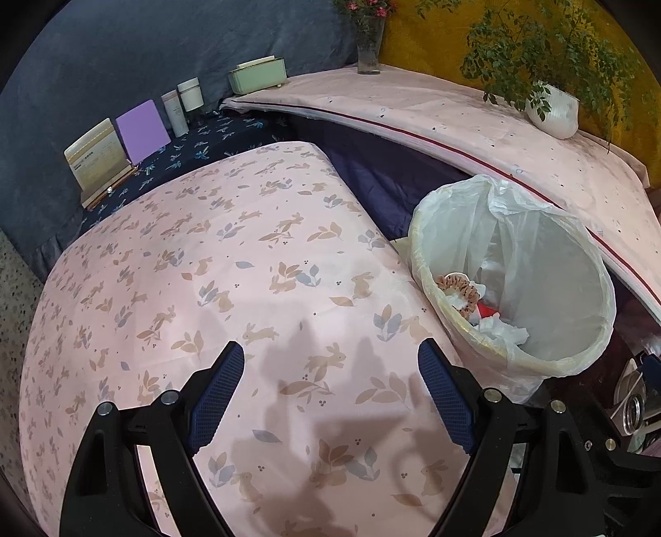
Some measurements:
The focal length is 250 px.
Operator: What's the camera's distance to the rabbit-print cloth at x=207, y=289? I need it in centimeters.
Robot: 22.2
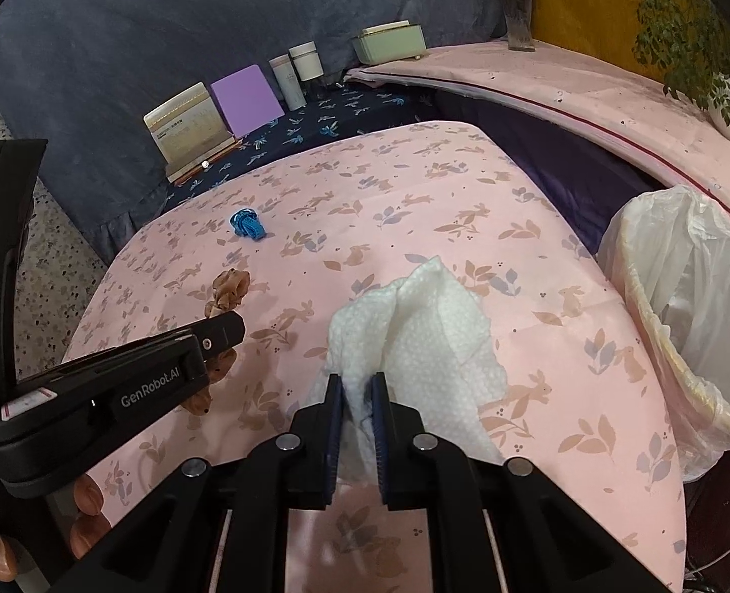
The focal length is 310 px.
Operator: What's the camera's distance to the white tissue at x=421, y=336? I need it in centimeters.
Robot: 13.8
